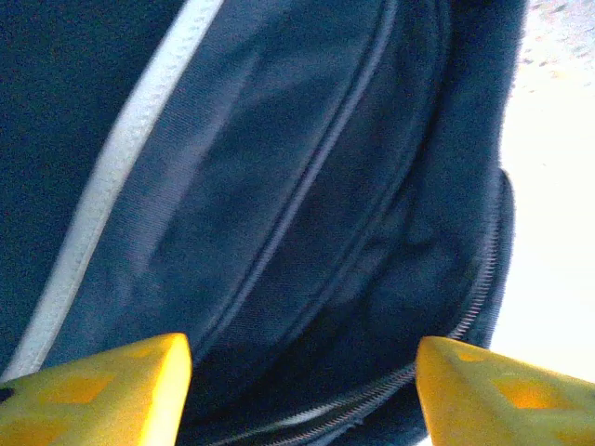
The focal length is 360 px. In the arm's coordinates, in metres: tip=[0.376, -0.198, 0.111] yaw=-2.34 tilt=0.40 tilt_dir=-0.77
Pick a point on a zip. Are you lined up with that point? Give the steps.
Zip: pixel (300, 427)
Spot straight below the gripper: (303, 301)
Offset right in the image ≈ -0.001 m
Offset up in the image ≈ -0.046 m
Image right, in the arm's axes = (cos(yaw), sin(yaw)) = (cos(-2.34), sin(-2.34)) = (-0.696, -0.718)
Image up, in the arm's axes = (-sin(yaw), cos(yaw)) = (0.718, -0.696)
Move = offset right × image right + offset up × image up = -0.001 × (-0.696, -0.718) + (-0.046) × (0.718, -0.696) = (-0.032, 0.033) m
New position = tip + move = (0.376, -0.198) + (-0.032, 0.033) = (0.344, -0.165) m
Length of the move = √((-0.032)² + 0.033²) = 0.046 m
Lined up (within 0.02 m)? 0.046 ≥ 0.02, so no
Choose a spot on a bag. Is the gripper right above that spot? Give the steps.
Bag: pixel (248, 177)
Spot straight below the gripper: (303, 301)
Offset right in the image ≈ -0.020 m
Offset up in the image ≈ 0.048 m
Image right, in the arm's axes = (cos(yaw), sin(yaw)) = (cos(-2.34), sin(-2.34)) = (-0.696, -0.718)
Image up, in the arm's axes = (-sin(yaw), cos(yaw)) = (0.718, -0.696)
Move = offset right × image right + offset up × image up = -0.020 × (-0.696, -0.718) + 0.048 × (0.718, -0.696) = (0.048, -0.019) m
New position = tip + move = (0.376, -0.198) + (0.048, -0.019) = (0.424, -0.217) m
Length of the move = √(0.048² + (-0.019)²) = 0.052 m
Lined up (within 0.02 m)? 0.052 ≥ 0.02, so no
